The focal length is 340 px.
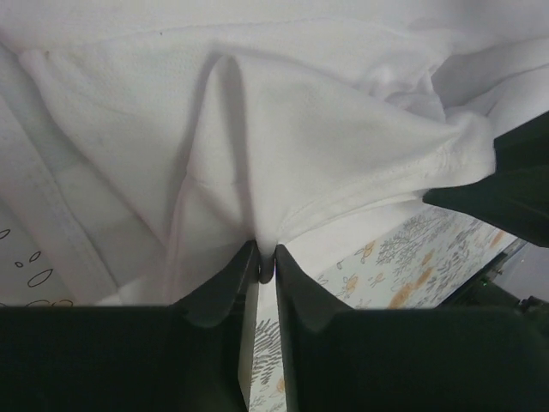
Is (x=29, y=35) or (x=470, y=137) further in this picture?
(x=470, y=137)

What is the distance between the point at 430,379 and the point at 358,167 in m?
0.138

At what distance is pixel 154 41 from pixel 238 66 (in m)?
0.026

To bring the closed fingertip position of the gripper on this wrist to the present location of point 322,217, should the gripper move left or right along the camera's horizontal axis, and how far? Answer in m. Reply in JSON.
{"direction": "right", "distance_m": 0.029}

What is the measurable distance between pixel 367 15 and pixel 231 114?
0.078 metres

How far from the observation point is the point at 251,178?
0.418ft

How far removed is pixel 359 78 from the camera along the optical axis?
15.3 cm

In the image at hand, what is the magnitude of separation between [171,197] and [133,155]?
2.4cm

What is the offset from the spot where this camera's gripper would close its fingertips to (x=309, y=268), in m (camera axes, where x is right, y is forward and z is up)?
(0.027, 0.059, -0.019)

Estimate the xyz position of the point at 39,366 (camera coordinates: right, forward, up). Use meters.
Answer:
(-0.021, 0.031, -0.015)

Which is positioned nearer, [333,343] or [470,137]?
[333,343]

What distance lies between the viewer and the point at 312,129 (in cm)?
13.8

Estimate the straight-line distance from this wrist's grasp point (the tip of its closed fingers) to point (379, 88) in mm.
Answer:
95

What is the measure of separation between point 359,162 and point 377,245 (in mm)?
123

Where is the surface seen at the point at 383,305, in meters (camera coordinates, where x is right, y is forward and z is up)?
(0.118, 0.343, -0.099)

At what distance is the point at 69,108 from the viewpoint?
0.091 m

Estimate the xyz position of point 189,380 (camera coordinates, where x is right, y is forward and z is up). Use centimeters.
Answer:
(-1.2, 5.0, -2.5)

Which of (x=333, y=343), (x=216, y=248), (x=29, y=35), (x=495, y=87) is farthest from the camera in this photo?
(x=495, y=87)

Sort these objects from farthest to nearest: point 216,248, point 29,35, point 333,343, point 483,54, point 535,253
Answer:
point 535,253, point 483,54, point 216,248, point 29,35, point 333,343

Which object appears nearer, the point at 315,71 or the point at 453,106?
the point at 315,71

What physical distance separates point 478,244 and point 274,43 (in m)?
0.455

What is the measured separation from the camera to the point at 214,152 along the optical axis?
120 mm

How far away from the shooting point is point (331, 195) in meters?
0.163

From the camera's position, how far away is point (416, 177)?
17.7 cm

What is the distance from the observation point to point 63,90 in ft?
0.290

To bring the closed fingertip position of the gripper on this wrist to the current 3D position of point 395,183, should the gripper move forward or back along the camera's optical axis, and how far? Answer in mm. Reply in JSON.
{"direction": "forward", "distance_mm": 25}

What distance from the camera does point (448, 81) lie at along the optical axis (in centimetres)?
20.9
